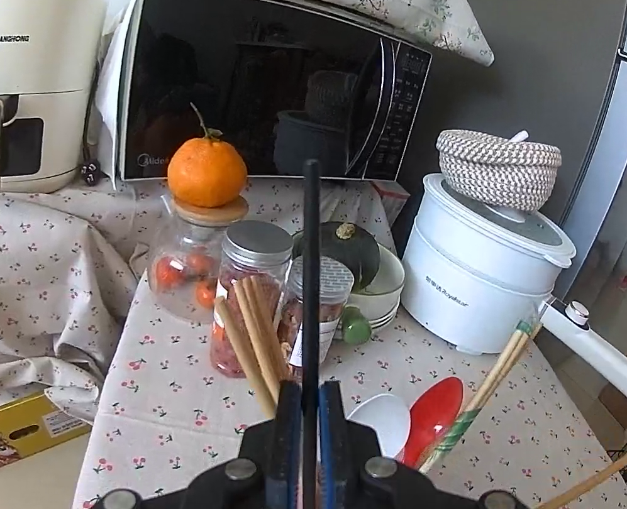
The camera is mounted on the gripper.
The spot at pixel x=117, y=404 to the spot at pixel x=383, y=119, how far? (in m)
0.526
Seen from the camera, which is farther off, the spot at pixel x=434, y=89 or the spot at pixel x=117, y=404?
spot at pixel x=434, y=89
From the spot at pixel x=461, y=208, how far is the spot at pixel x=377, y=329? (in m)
0.174
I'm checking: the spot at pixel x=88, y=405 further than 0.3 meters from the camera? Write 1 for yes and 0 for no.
1
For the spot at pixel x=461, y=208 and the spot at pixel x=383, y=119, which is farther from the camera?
spot at pixel x=383, y=119
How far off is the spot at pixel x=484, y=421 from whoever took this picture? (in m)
0.380
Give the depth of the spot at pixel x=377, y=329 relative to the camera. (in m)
0.444
